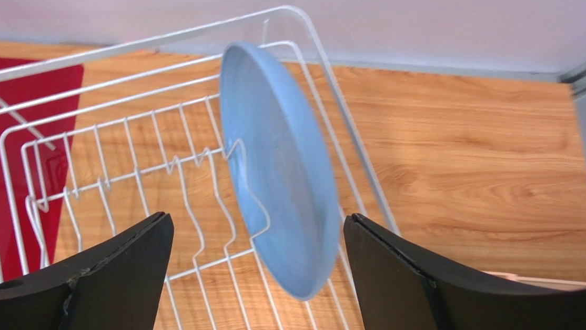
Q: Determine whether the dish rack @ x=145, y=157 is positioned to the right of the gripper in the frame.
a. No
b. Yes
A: a
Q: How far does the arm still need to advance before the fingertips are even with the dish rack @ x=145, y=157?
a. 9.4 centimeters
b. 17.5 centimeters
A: b
